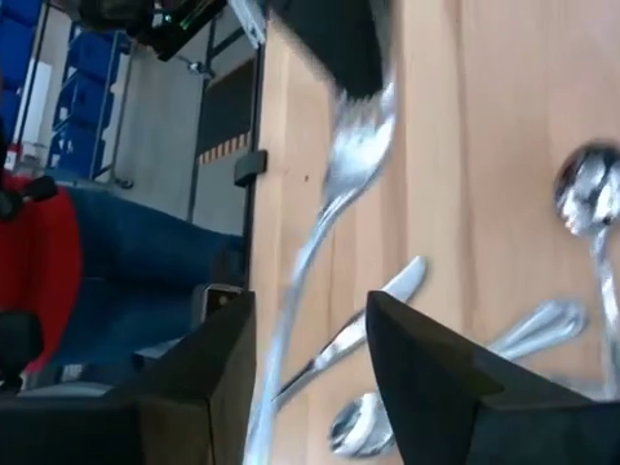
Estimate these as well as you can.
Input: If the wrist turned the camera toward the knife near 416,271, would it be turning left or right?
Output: Right.
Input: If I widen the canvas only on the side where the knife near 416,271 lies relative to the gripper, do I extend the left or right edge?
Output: Right.
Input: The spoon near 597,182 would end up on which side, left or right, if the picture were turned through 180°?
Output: Left.
